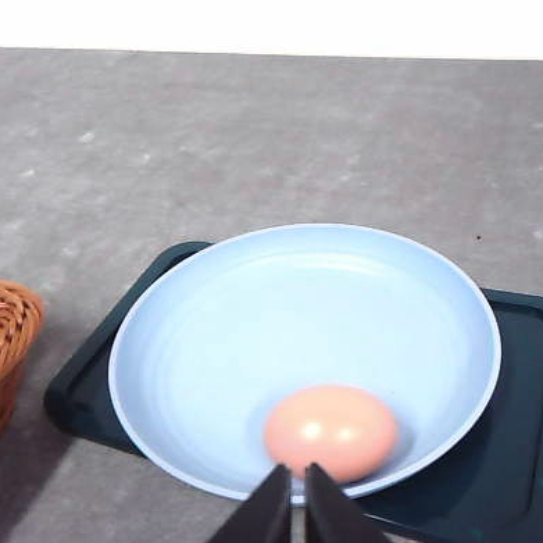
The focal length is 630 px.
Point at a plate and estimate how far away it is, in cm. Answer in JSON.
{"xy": [275, 311], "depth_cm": 37.5}
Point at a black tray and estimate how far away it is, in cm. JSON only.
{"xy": [485, 503], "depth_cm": 27.8}
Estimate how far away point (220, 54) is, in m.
0.701
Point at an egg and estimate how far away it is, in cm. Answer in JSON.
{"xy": [336, 427], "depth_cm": 26.7}
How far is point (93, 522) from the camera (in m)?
0.296
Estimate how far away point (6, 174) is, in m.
0.554
